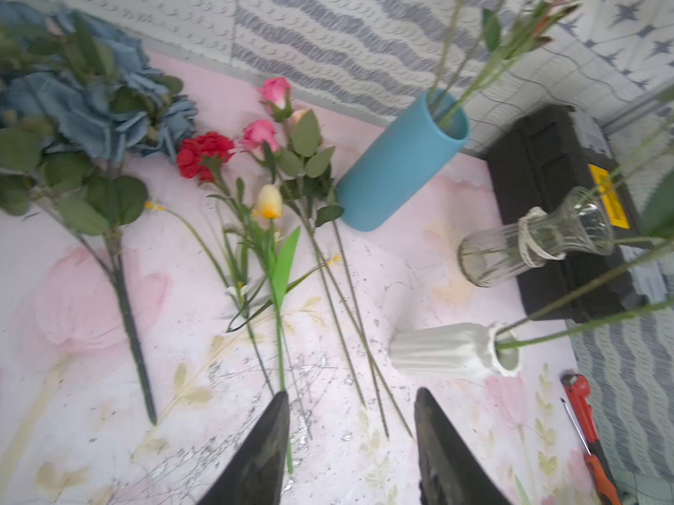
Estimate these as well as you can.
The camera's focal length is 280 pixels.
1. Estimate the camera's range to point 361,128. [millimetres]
approx. 546 mm
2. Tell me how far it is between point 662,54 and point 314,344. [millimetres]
approx. 783 mm
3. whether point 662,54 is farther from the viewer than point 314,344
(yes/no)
yes
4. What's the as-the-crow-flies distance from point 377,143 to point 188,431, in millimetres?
approx. 373 mm
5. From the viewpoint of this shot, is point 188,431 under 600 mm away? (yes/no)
yes
